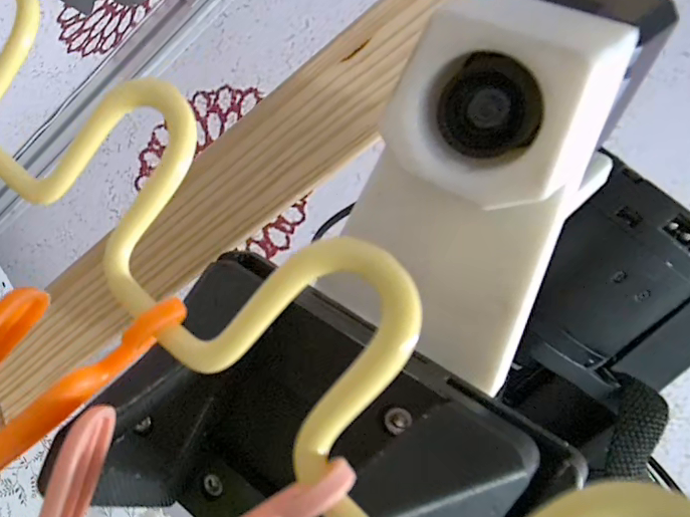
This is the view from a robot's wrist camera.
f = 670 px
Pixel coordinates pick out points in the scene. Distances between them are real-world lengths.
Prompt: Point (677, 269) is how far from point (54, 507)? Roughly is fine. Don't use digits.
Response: Seven inches

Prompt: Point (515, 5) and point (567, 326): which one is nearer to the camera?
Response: Point (515, 5)

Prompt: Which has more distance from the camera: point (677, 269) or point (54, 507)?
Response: Point (677, 269)

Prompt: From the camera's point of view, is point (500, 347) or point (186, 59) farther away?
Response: Point (186, 59)

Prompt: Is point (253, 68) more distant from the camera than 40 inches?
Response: No

